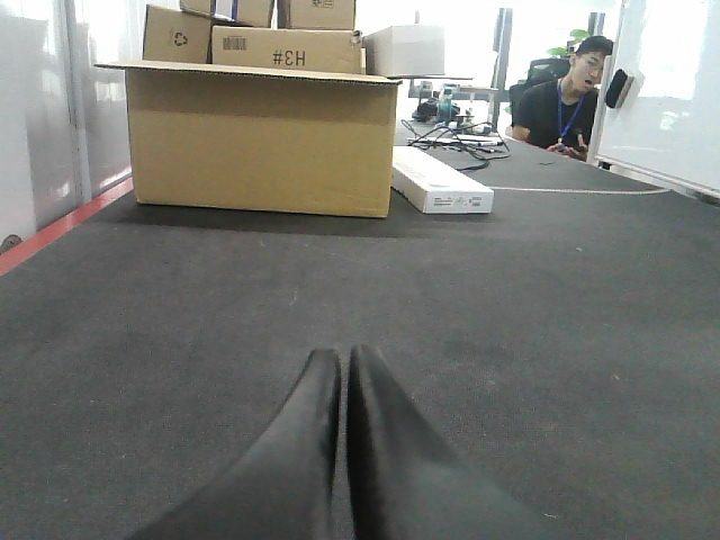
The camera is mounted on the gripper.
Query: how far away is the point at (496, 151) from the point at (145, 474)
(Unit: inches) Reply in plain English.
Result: Straight-line distance, the point at (145, 474) to the point at (496, 151): 70.0 inches.
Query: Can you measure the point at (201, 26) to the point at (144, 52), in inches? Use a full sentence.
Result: The distance from the point at (201, 26) to the point at (144, 52) is 4.2 inches.
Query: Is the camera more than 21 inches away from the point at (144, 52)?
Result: Yes
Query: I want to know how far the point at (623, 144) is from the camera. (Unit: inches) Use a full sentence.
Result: Looking through the camera, the point at (623, 144) is about 65.8 inches away.
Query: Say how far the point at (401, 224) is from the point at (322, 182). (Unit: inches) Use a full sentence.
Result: The distance from the point at (401, 224) to the point at (322, 182) is 6.1 inches.
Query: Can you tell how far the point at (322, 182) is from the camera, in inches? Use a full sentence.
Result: Along the camera's viewing axis, the point at (322, 182) is 38.3 inches out.
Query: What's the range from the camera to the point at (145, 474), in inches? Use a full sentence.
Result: From the viewpoint of this photo, the point at (145, 474) is 14.2 inches away.
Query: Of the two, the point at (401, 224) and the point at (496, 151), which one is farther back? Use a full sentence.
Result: Comparing the point at (496, 151) and the point at (401, 224), the more distant object is the point at (496, 151).
